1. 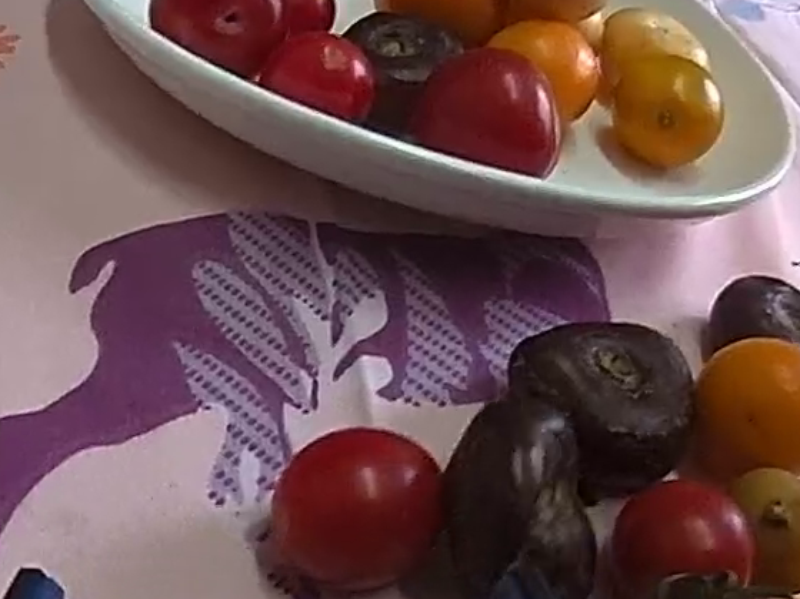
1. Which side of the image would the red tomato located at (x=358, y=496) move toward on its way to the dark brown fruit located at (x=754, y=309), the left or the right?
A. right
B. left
A
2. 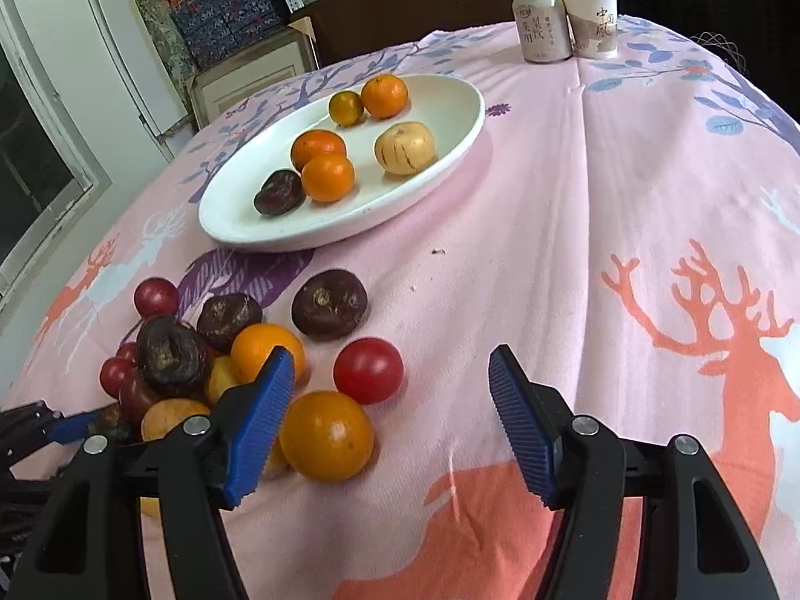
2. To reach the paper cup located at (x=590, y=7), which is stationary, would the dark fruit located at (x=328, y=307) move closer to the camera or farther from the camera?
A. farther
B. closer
A
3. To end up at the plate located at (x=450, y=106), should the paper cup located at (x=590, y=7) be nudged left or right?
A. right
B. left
B
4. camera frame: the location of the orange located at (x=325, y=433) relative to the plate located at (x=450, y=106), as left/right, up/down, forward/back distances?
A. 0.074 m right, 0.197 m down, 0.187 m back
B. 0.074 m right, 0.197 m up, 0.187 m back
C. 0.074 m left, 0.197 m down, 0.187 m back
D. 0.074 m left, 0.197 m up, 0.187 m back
C
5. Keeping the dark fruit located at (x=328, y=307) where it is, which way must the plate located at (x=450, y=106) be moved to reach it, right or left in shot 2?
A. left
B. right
A
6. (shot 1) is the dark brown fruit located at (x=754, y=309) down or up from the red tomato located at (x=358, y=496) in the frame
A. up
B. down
A
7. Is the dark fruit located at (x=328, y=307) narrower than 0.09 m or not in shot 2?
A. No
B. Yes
B
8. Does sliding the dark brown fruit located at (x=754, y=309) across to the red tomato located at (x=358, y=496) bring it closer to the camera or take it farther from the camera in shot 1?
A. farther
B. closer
B
